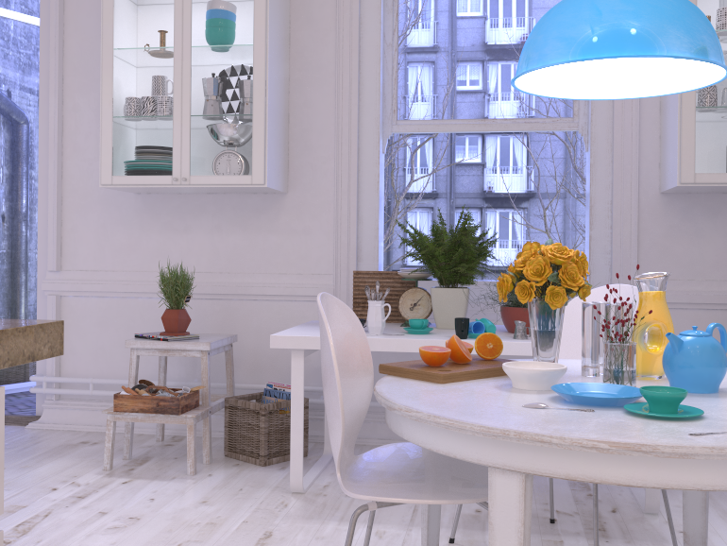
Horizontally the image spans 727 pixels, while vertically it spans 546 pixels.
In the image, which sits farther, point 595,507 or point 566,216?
point 566,216

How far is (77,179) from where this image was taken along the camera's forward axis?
4.40m

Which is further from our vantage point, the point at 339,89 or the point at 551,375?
the point at 339,89

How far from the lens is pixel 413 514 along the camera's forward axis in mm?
3026

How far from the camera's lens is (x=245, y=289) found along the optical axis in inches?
167

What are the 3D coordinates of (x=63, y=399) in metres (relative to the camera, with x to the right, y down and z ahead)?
(-1.58, 0.67, 4.43)

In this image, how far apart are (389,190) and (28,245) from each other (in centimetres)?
324

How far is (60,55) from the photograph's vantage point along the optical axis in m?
4.37

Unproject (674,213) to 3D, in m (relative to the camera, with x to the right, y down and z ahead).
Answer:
(1.46, -0.28, 3.93)

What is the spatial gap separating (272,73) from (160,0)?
623mm

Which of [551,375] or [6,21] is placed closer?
[551,375]

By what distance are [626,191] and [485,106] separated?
812 millimetres

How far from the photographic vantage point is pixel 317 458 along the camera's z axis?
12.5ft

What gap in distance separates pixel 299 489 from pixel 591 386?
1.68 metres

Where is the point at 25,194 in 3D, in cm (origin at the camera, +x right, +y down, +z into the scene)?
(-217, -51, 537)

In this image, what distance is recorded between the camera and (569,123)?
4121 mm

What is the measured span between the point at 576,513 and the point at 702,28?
5.84ft

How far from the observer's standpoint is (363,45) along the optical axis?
4.18 metres

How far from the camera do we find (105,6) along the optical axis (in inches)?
155

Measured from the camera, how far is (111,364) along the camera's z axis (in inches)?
173

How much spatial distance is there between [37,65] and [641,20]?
4.46m

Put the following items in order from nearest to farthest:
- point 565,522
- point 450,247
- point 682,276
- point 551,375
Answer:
point 551,375 → point 565,522 → point 450,247 → point 682,276

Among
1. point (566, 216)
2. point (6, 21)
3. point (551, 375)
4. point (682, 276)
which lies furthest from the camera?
point (566, 216)
